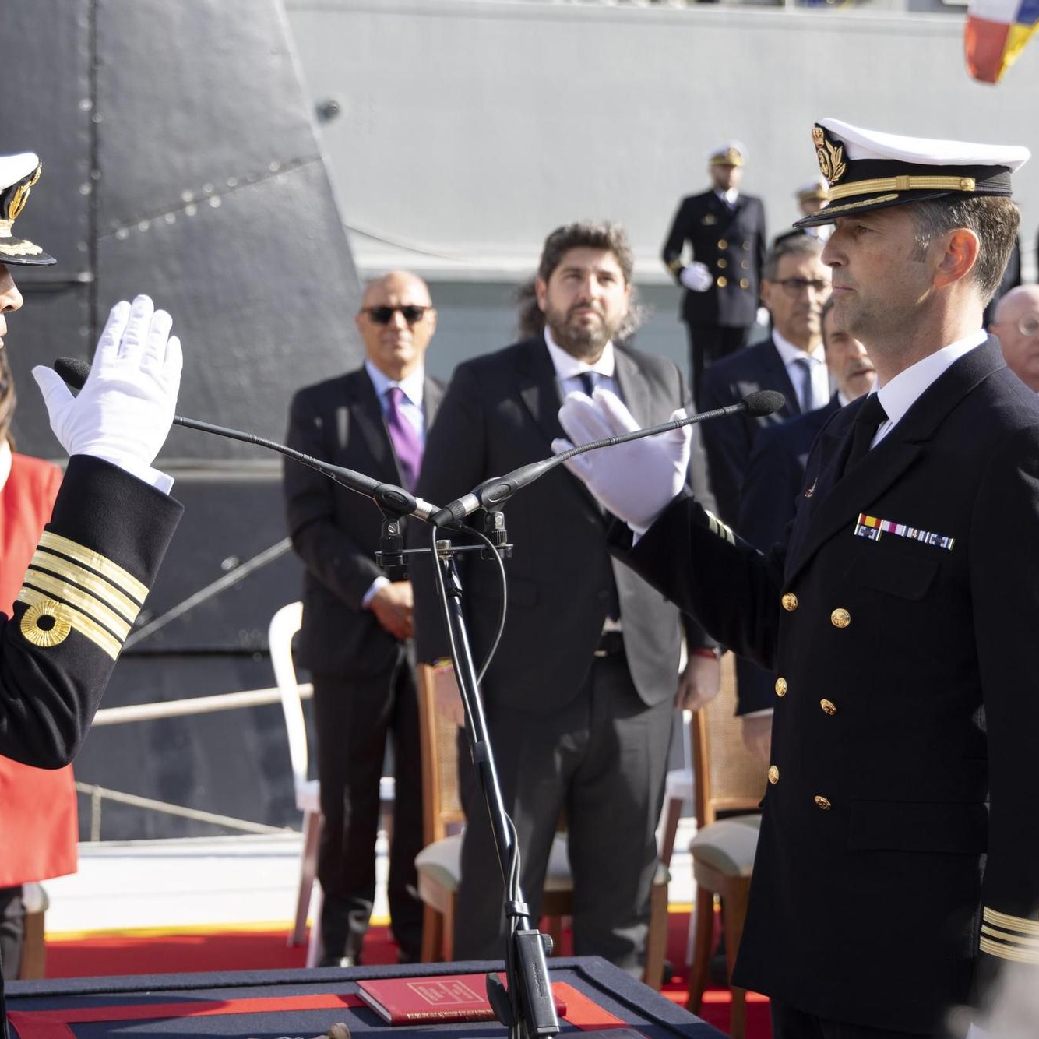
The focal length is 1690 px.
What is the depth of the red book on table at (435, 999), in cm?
222.1
